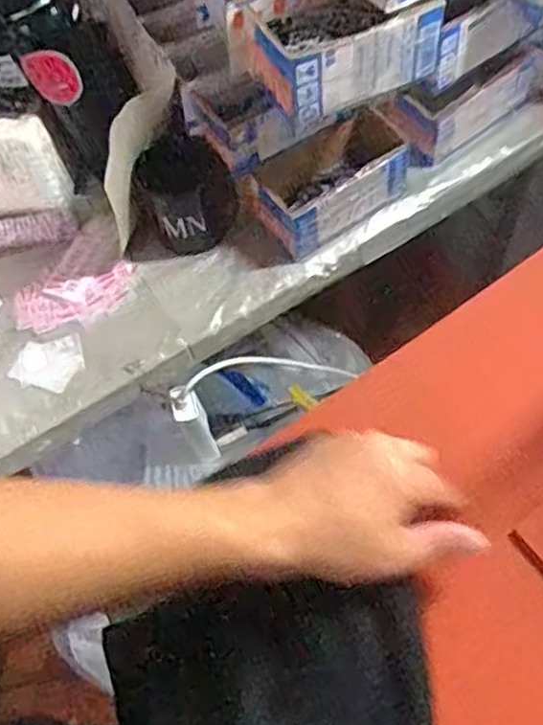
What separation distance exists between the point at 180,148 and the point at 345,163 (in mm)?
199

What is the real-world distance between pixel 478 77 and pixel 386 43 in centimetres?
22.2

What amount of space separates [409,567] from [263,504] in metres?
0.093

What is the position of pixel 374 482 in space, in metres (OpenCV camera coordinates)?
(0.060, 0.069, 0.410)

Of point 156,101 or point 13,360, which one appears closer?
point 156,101

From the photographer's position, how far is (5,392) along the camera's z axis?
719 millimetres

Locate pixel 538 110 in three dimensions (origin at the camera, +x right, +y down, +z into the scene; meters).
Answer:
(0.311, -0.293, 0.793)

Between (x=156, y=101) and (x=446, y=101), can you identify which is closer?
(x=156, y=101)

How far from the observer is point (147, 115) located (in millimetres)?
671

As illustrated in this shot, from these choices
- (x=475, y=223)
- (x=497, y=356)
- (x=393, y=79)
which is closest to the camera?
(x=497, y=356)

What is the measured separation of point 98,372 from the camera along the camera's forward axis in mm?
719

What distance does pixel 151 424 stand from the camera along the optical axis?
0.888 meters

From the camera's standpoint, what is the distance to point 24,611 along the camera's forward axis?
1.242ft

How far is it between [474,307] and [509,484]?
148 mm

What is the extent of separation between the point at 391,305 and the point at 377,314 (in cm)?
2.4

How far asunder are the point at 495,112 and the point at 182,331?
445 mm

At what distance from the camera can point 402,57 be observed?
598 millimetres

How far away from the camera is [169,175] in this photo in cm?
71.4

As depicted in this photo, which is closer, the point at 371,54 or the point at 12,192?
the point at 371,54

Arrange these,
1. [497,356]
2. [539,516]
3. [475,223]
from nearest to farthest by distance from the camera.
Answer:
[539,516] < [497,356] < [475,223]

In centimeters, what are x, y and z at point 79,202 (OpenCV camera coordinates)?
(-21.4, -17.9, 79.9)

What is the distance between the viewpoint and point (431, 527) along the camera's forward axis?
1.388ft

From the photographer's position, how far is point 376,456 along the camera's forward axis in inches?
16.36
